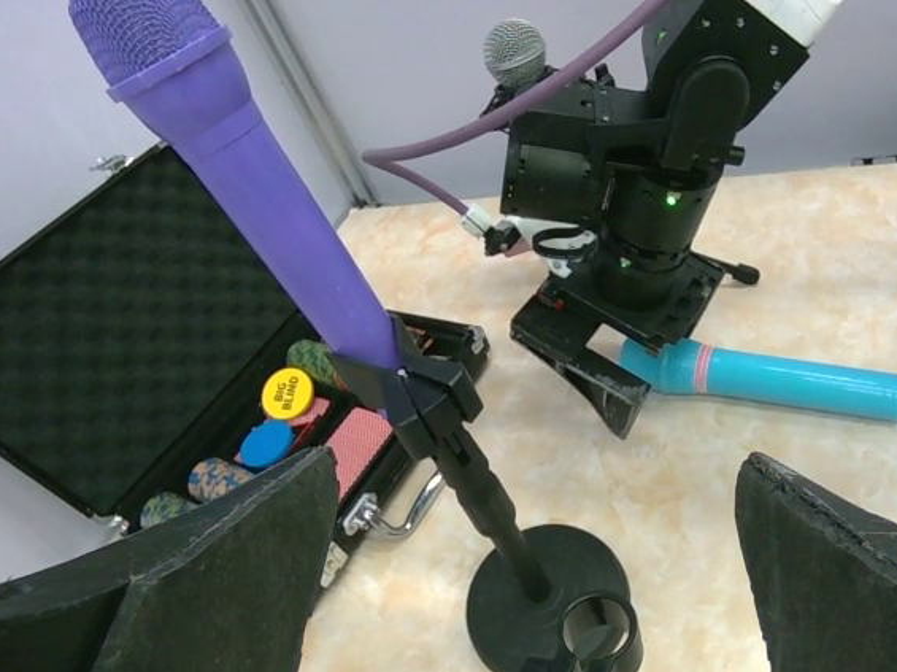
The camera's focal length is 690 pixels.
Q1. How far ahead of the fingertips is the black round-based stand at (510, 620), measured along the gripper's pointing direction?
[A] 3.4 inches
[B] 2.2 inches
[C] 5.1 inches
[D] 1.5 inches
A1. A

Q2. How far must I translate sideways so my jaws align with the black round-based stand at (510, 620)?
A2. Left: 0.5 inches.

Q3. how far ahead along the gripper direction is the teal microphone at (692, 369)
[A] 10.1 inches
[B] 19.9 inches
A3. A

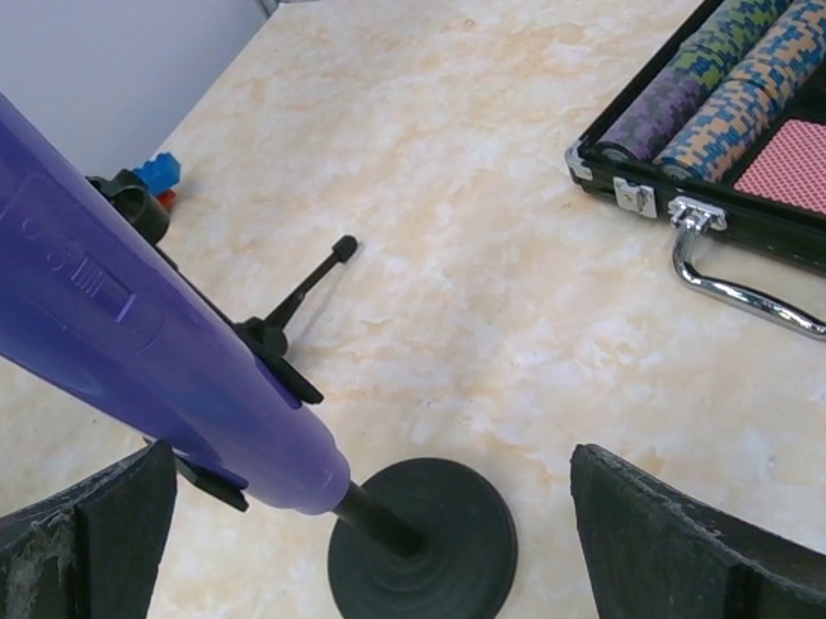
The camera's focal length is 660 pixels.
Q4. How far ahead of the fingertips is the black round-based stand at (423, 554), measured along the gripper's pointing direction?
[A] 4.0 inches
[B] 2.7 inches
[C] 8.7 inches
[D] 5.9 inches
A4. B

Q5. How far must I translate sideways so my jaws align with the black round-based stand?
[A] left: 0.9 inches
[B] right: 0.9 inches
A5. B

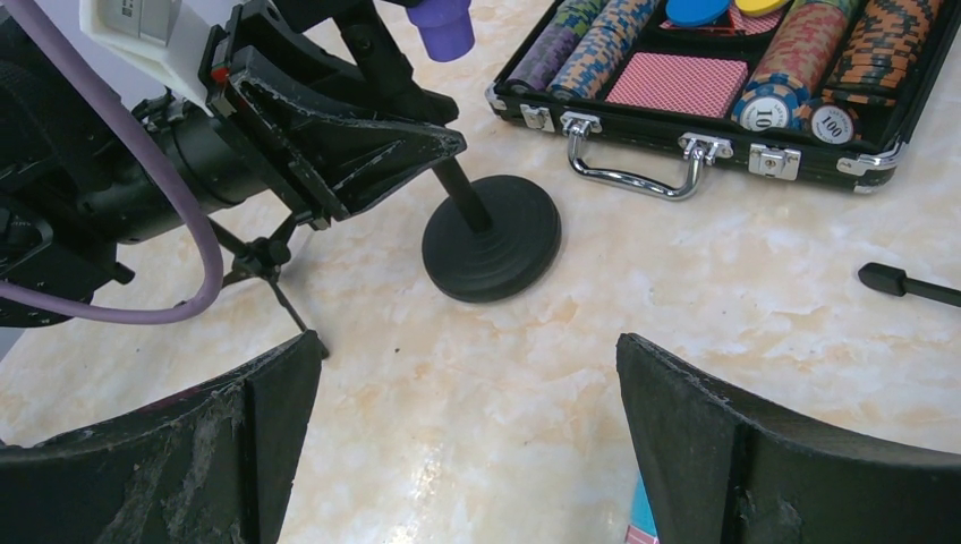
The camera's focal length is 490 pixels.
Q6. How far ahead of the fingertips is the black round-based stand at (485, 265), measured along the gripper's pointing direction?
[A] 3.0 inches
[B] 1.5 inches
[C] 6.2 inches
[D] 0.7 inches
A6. C

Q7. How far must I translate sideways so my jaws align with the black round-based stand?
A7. Right: 0.3 inches.

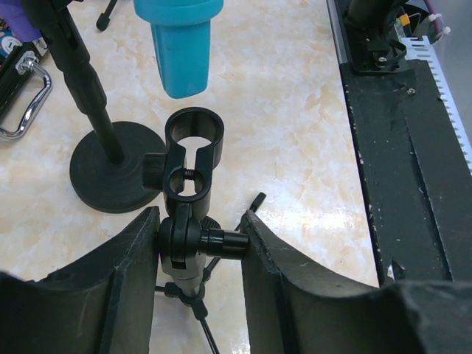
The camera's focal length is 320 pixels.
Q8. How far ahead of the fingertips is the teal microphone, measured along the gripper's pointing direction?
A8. 1.0 inches.

